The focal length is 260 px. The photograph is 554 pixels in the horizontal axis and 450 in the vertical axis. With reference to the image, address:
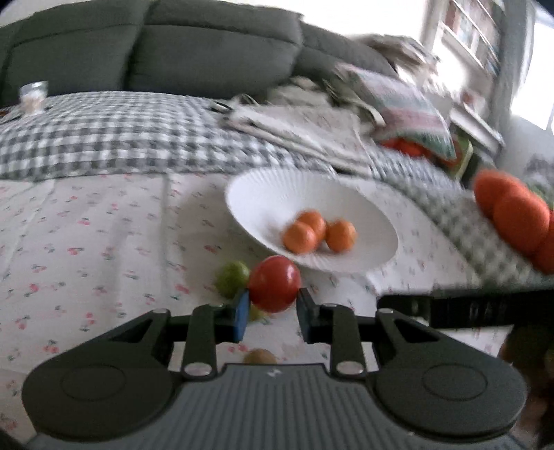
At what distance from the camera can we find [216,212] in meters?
0.322

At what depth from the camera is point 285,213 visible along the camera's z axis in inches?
13.43

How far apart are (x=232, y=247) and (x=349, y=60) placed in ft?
3.389

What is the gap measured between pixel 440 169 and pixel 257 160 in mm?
705

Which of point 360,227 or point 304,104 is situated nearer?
point 360,227

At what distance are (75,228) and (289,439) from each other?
0.304 metres

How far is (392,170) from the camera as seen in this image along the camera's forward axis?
56.8cm

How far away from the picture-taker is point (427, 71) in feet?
3.850

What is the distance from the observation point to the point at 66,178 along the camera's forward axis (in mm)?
293

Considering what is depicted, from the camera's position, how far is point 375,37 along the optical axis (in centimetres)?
101.3

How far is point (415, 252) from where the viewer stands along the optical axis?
34.0cm

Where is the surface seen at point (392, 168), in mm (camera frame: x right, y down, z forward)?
(292, -157, 571)

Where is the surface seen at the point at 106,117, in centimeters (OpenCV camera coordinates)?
(-29.7, -20.5, 35.4)

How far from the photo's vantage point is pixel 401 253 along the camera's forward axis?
336mm

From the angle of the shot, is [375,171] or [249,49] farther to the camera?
[249,49]

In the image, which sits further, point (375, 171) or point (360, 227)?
point (375, 171)

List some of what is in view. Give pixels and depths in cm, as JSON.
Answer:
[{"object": "red fruit", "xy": [274, 283], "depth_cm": 14.6}]

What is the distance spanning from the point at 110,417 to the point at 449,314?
0.145 meters
